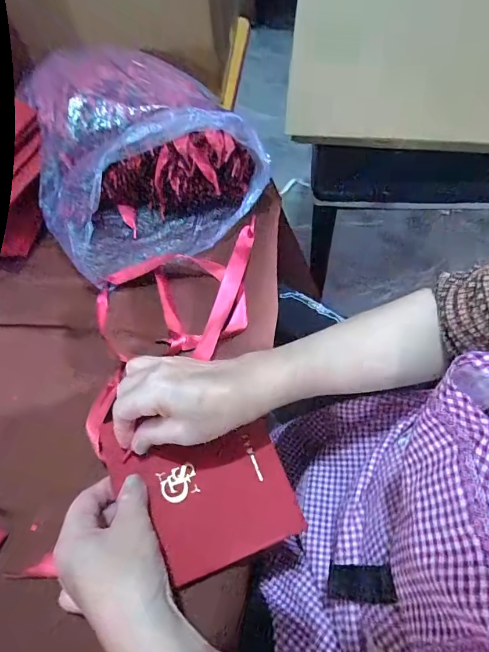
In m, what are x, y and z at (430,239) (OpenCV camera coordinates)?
(0.494, -0.231, 1.049)

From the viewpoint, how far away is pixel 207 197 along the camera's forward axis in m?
0.48

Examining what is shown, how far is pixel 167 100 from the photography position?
0.49 meters

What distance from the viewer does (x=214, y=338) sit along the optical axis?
1.337 ft

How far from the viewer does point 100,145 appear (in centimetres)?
44.7

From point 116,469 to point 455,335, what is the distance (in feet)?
0.99

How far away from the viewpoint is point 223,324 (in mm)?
416

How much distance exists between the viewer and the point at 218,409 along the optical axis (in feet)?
0.99

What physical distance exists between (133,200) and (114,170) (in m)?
0.04

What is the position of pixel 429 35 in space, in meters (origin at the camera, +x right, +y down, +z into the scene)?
(0.238, -0.373, 0.507)

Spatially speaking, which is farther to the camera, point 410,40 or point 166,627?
point 410,40

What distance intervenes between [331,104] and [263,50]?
3.860ft

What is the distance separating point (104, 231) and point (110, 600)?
0.40 m

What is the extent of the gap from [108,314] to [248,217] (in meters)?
0.20

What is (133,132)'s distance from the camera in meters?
0.37

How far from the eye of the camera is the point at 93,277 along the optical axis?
0.45 m

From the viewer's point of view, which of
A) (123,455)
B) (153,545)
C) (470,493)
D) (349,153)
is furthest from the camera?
(349,153)

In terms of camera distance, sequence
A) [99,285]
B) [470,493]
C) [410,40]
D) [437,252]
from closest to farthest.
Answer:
[470,493] → [99,285] → [410,40] → [437,252]

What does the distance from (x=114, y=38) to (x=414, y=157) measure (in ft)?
2.02

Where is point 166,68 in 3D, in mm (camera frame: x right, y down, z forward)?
(-102, -337, 517)

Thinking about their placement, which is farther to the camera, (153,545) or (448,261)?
(448,261)

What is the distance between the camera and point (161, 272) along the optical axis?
1.463 ft

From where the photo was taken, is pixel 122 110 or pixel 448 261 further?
pixel 448 261
